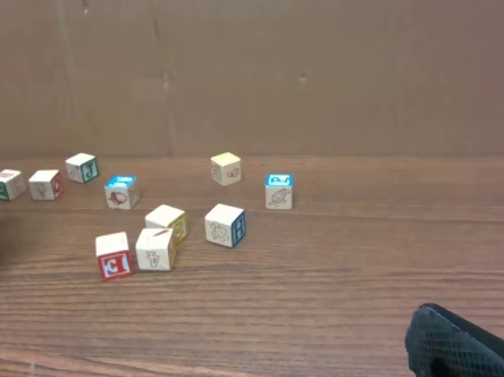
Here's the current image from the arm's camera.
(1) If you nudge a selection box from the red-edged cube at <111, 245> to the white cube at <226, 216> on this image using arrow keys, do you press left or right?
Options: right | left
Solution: right
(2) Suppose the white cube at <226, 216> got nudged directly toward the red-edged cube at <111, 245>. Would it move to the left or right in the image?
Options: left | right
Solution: left
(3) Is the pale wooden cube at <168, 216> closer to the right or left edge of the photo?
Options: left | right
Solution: left
